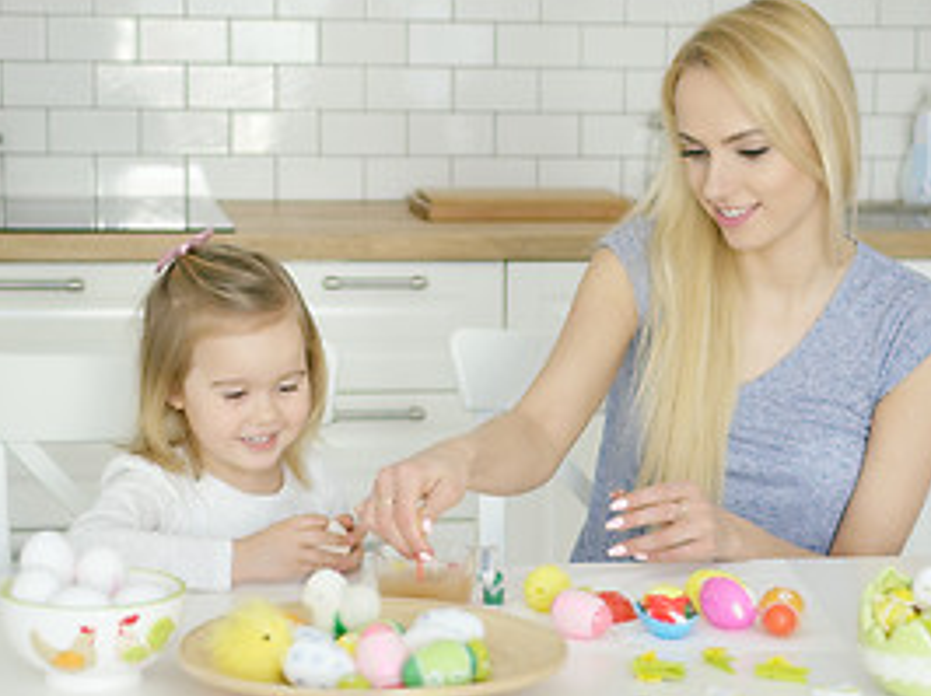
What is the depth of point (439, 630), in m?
1.615
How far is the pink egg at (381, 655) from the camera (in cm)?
154.0
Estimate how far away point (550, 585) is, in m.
1.889
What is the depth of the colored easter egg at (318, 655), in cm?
153.3
